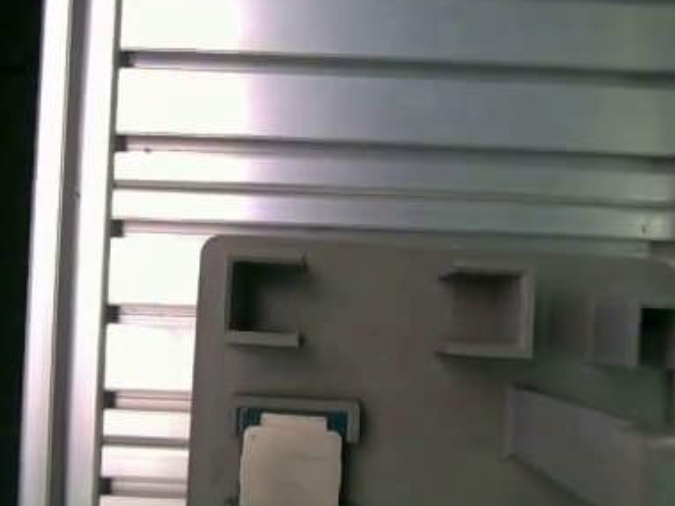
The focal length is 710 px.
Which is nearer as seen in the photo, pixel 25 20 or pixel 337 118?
pixel 337 118

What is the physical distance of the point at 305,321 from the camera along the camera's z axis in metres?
0.319

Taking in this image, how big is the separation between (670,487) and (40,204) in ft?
0.916

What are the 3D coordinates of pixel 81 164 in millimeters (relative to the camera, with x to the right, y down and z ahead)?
(-120, -41, 330)

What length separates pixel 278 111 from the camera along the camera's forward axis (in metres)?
0.335

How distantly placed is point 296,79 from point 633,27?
0.160 meters

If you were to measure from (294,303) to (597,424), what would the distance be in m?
0.148

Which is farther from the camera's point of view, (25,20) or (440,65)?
(25,20)

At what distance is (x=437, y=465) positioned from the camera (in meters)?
0.315

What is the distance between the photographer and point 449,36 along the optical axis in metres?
0.341

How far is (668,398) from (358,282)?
15.1 centimetres

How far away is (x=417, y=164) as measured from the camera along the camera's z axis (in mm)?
336

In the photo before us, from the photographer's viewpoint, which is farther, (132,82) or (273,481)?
(132,82)

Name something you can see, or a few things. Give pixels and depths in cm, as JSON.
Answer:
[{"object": "matt block", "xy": [453, 439], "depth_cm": 31.6}, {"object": "cpu", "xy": [287, 467], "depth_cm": 29.7}]

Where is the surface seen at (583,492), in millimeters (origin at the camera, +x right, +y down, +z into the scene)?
(76, 74, 216)

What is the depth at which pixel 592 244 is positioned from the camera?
1.098 feet

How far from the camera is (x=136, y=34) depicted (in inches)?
13.21

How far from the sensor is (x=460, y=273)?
296mm
